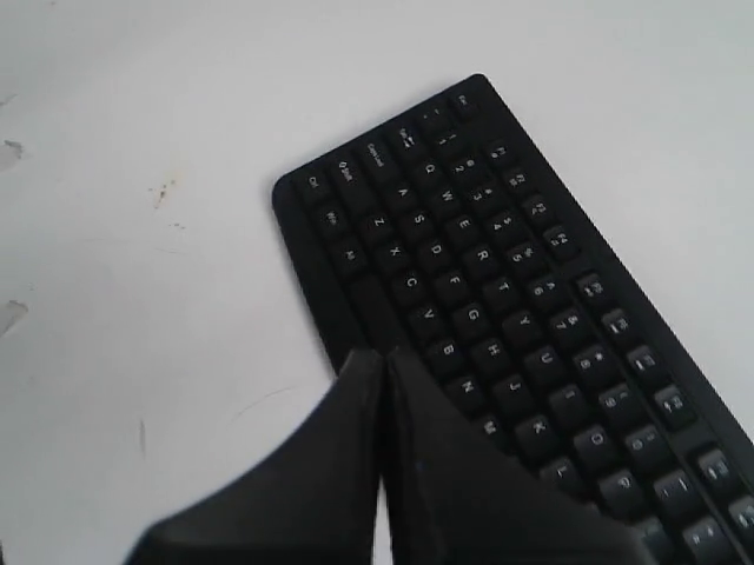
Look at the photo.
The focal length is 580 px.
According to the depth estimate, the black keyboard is 297 millimetres from the camera.
